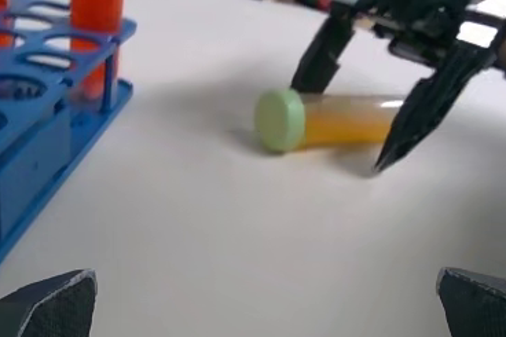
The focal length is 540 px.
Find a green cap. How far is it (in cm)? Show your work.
Position in the image: (281, 118)
Opposite edges: (280, 91), (280, 151)
Size in the image = 151 − 91 = 60 px
Real size ≈ 3.4 cm
Distance = focal length × real size / size in the image = 540 × 3.4 / 60 = 30.6 cm
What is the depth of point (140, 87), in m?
0.362
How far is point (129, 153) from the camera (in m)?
0.285
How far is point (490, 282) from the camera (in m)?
0.087
